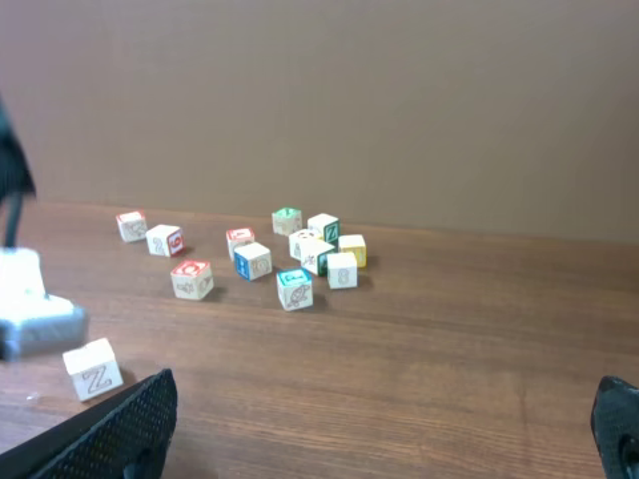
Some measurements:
[request] sideways move needed to align with the letter cube located at 292,280?
A) right 94 millimeters B) left 94 millimeters
[reply] B)
